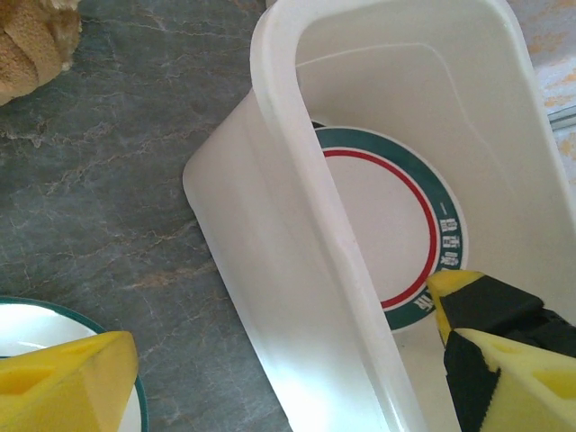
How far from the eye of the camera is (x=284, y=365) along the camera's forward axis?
25.0cm

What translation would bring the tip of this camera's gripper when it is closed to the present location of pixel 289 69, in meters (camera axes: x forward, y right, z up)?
(0.034, 0.001, 0.088)

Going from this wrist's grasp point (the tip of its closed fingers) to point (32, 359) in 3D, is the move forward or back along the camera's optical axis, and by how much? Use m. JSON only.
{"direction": "back", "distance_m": 0.019}

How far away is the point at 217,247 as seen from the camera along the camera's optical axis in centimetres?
26.8

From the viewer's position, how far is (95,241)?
245 millimetres

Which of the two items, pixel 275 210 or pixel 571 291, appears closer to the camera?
pixel 275 210

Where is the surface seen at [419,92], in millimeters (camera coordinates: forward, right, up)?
(300, 116, 106)

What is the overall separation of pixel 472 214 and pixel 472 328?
0.496ft

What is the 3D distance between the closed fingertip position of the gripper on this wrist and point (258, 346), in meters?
0.20

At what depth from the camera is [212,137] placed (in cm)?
22.4

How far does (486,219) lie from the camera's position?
316 millimetres

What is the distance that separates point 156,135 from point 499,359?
26.8 cm

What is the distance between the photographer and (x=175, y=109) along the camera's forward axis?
28.9cm

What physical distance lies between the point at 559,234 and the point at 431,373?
0.552 feet

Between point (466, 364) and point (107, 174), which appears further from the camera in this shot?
point (107, 174)

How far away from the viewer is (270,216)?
0.615 ft

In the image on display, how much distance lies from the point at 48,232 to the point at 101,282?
4.7 cm

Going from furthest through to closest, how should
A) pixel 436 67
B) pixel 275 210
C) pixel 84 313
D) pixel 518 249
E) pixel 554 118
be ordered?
pixel 554 118, pixel 518 249, pixel 436 67, pixel 84 313, pixel 275 210

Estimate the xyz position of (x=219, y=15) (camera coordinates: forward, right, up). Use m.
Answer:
(0.322, -0.059, 0.184)

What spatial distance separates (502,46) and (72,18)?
0.916ft

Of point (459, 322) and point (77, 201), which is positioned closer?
point (459, 322)

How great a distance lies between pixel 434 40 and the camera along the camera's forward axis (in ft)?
0.84

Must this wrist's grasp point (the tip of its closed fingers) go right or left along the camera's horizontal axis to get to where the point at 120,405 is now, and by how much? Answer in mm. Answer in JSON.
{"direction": "left", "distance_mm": 42}

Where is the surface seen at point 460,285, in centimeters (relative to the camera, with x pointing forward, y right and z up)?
(23.8, 11.9, -4.7)

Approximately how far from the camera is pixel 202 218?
26.9cm

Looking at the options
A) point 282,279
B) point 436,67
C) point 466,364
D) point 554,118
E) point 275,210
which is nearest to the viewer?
point 466,364

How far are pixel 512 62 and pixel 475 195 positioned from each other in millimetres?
112
